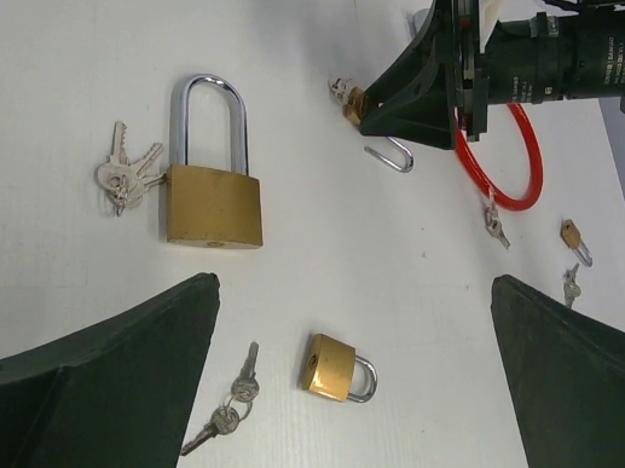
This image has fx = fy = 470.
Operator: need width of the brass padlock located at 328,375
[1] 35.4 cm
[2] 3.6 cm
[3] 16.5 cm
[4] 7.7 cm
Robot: [2] 3.6 cm
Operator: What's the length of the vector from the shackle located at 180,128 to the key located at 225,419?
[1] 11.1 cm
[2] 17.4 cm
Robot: [2] 17.4 cm
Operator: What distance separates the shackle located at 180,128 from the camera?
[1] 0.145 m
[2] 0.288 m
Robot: [2] 0.288 m
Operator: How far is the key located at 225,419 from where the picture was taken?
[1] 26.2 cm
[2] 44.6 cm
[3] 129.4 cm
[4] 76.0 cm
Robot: [1] 26.2 cm
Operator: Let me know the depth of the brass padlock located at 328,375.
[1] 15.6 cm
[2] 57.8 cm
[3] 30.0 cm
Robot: [3] 30.0 cm
